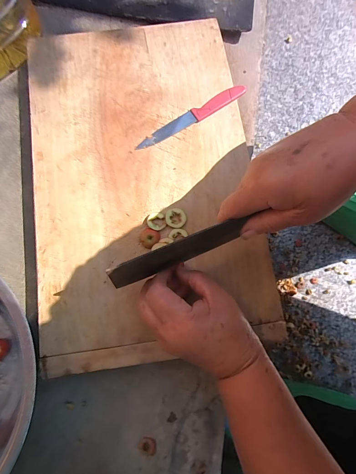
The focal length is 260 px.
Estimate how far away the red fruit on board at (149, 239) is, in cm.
32.0
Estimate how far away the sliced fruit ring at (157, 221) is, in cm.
32.4
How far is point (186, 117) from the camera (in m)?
0.354
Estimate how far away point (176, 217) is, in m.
0.325
